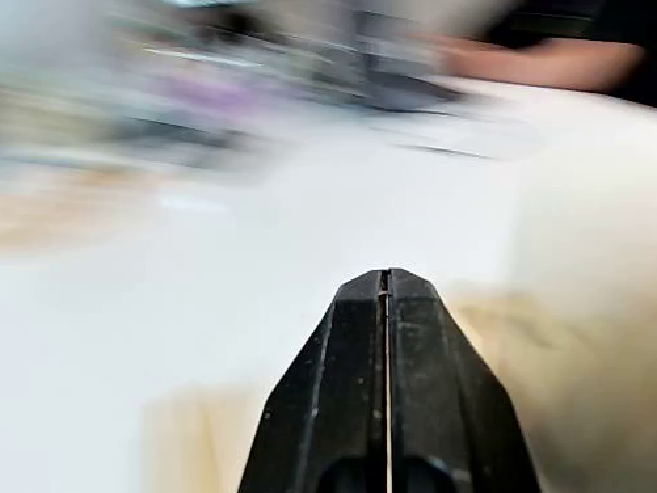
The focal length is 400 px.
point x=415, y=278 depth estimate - 8 cm.
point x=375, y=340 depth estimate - 7 cm.
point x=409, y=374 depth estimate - 6 cm.
